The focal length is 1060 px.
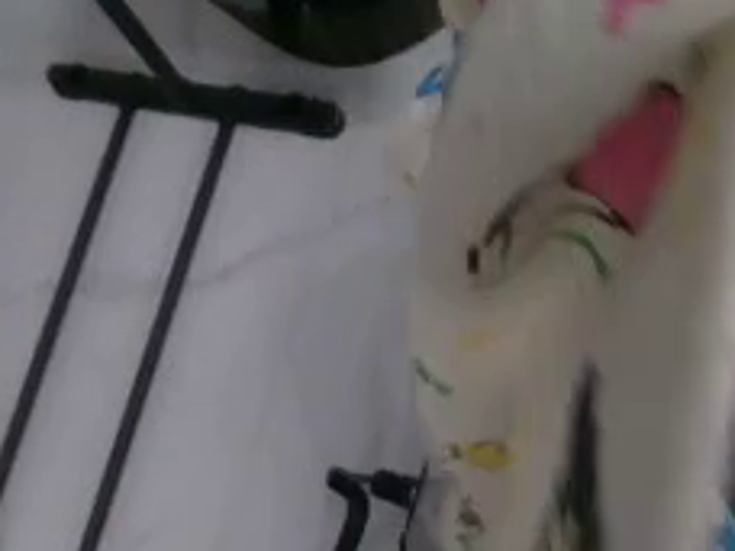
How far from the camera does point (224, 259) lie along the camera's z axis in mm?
1229

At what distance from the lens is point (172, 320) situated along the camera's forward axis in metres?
1.214

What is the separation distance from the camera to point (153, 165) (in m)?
1.289

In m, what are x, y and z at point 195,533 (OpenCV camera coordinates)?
(-0.188, 0.282, 1.124)

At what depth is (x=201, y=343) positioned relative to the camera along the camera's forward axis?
1.199 m

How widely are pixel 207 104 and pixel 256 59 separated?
0.087 meters

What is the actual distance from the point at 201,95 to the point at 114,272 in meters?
0.240

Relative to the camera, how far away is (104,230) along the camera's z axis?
1274mm

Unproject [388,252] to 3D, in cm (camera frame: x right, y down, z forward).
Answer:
(1.8, -2.4, 118.4)

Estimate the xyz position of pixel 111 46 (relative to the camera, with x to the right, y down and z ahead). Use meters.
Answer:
(-0.339, -0.303, 1.365)

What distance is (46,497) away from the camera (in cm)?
117.3

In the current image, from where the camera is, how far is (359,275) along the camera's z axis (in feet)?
3.882

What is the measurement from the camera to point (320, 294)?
1186 mm

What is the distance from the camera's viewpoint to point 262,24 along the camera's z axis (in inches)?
47.78
